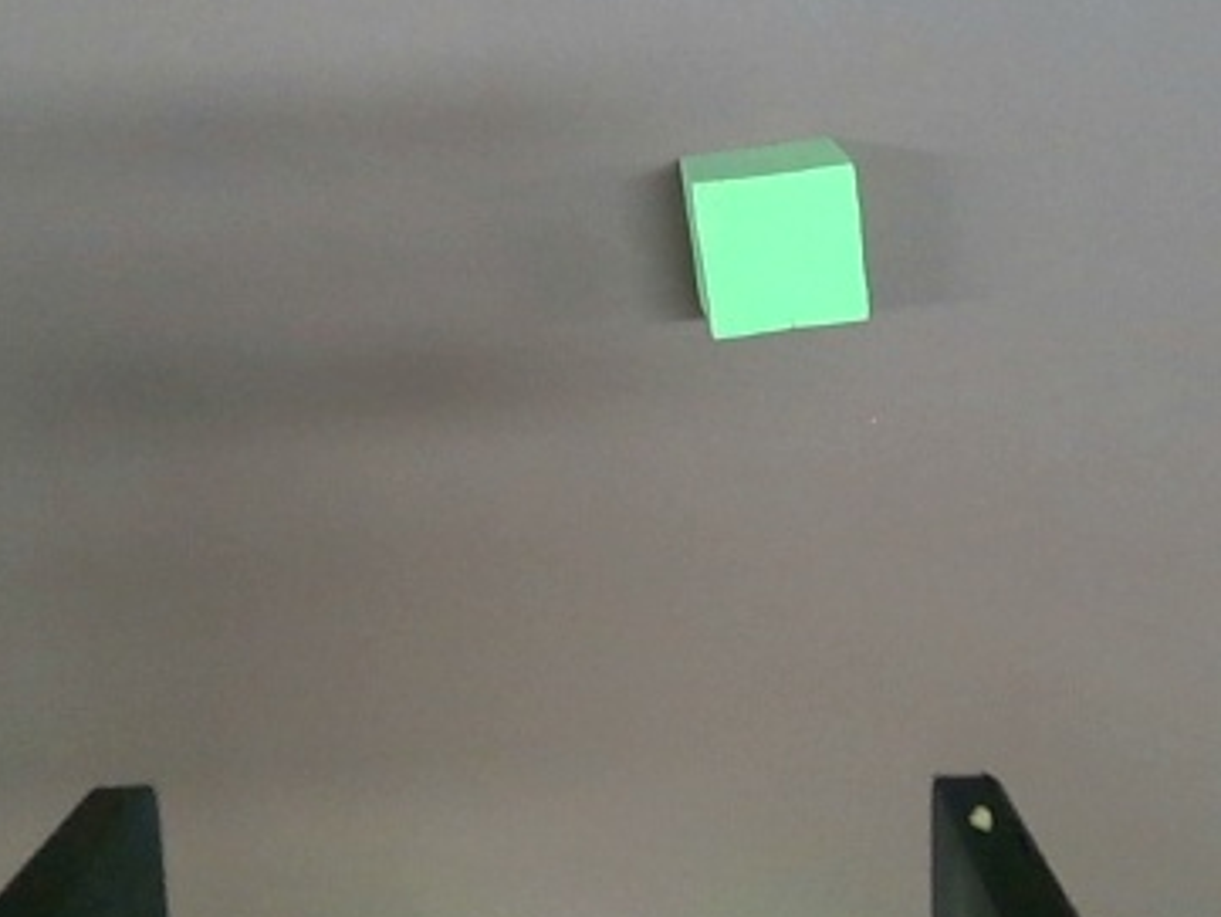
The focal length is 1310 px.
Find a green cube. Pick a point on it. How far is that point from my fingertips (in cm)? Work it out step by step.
Where the fingertips would meet: at (551, 796), depth ≈ 16.4 cm
Green cube: at (776, 211), depth ≈ 47.5 cm
Ahead = object depth - fingertip depth = 47.5 - 16.4 = 31.1 cm
Right of the fingertips ≈ 6.1 cm
Down from the fingertips ≈ -9.9 cm
Total distance = sqrt(ahead^2 + right^2 + down^2) = sqrt(31.1^2 + 6.1^2 + (-9.9)^2) = 33.2 cm
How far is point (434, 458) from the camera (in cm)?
56.6
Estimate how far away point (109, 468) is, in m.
0.567
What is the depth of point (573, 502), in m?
0.572
